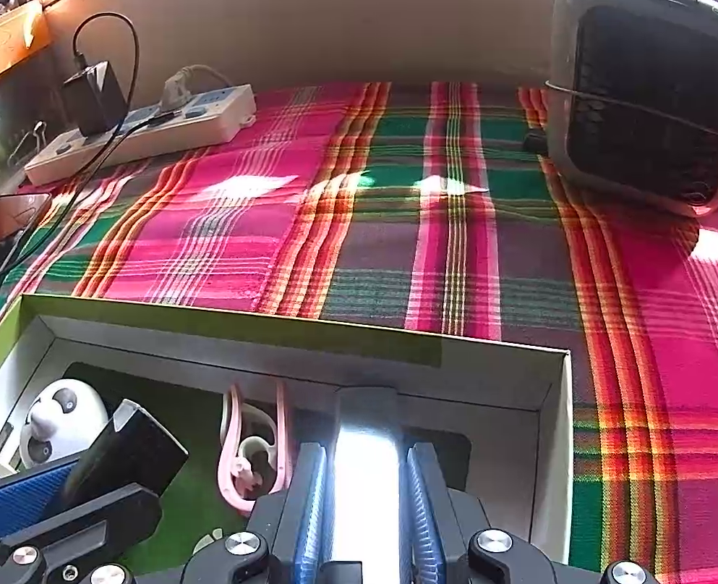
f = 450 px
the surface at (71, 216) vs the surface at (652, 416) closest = The surface at (652, 416).
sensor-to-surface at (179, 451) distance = 129 millimeters.
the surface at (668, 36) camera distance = 151 millimeters.
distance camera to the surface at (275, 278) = 209 millimeters.
